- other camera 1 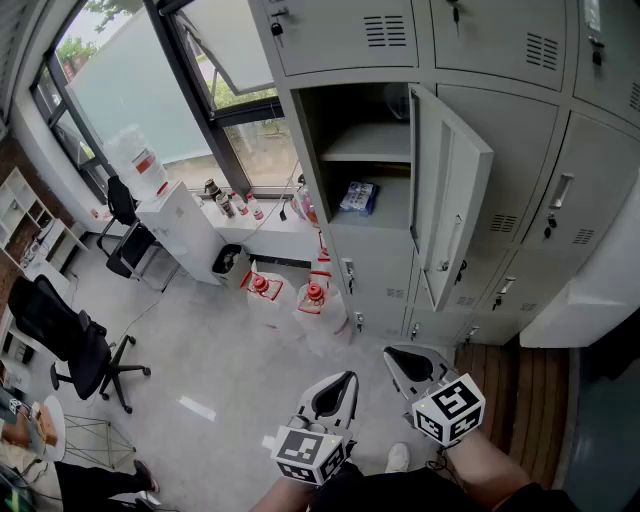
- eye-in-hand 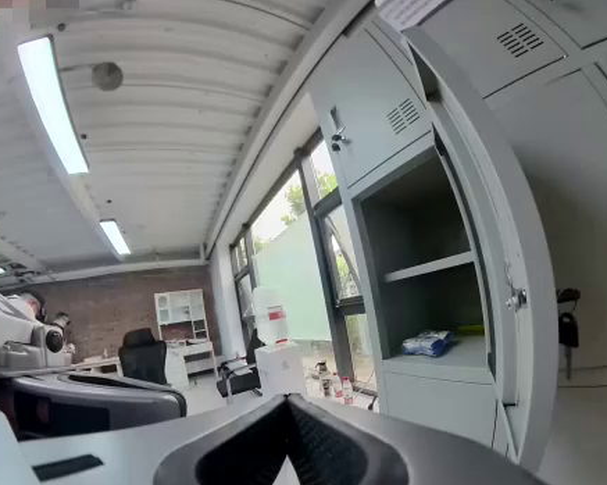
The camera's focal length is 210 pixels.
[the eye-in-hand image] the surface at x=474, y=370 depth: 0.3 meters
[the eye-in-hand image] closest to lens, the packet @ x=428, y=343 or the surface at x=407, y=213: the packet @ x=428, y=343
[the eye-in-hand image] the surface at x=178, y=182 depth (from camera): 2.4 meters
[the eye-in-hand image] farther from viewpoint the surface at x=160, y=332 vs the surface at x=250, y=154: the surface at x=160, y=332
